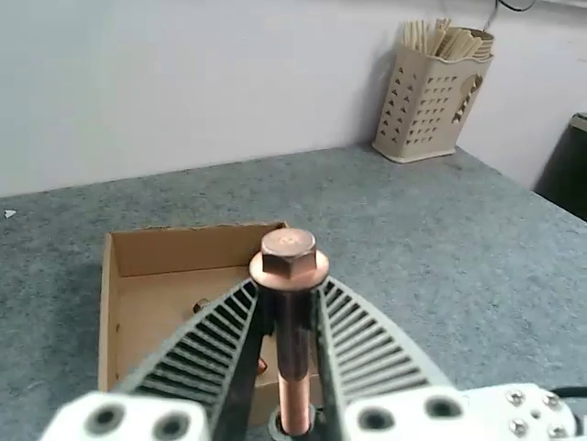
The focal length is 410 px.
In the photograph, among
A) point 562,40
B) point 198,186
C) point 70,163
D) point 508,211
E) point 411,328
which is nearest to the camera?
point 411,328

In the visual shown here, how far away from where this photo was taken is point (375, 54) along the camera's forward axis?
0.602 meters

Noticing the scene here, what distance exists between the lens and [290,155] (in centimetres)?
63.5

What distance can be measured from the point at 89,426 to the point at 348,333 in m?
0.056

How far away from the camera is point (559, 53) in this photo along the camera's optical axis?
0.866m

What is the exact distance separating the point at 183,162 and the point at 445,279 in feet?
1.103

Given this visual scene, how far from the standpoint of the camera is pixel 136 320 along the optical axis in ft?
1.069

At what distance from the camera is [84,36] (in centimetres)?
38.2

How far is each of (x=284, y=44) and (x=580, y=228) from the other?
1.642ft

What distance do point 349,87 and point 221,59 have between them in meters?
0.215

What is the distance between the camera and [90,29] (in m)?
0.381

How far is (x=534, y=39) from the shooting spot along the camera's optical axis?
0.792 meters

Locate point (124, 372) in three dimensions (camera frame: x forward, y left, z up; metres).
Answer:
(0.290, 0.117, -0.106)

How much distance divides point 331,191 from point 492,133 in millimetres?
512

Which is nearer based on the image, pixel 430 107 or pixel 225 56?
pixel 225 56

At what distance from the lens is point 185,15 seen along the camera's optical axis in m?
0.422

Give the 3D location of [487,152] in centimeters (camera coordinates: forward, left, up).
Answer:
(91.9, -43.0, 14.9)

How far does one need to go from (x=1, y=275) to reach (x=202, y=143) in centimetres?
25.7

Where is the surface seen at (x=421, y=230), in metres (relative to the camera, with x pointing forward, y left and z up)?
(0.525, -0.163, -0.012)

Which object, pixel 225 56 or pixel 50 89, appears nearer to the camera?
pixel 50 89

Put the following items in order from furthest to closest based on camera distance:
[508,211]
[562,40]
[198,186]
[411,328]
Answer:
[562,40], [508,211], [198,186], [411,328]

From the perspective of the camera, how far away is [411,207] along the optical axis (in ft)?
1.873
